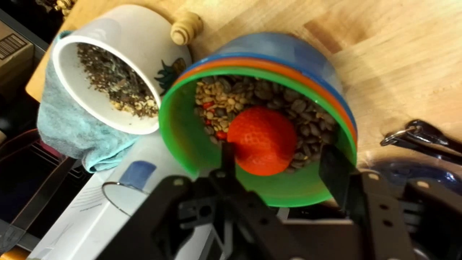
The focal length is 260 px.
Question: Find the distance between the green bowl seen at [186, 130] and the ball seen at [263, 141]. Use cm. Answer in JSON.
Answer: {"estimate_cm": 6.1}

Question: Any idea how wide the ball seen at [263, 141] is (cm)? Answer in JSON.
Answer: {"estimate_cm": 4.4}

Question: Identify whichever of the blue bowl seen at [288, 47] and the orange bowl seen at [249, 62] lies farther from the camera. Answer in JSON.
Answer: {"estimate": "blue bowl"}

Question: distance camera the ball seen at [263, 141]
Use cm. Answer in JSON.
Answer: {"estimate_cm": 15.4}

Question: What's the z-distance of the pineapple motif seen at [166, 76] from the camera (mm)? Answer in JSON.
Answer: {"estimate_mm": 174}

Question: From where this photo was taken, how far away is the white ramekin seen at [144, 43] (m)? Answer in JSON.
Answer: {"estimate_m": 0.167}

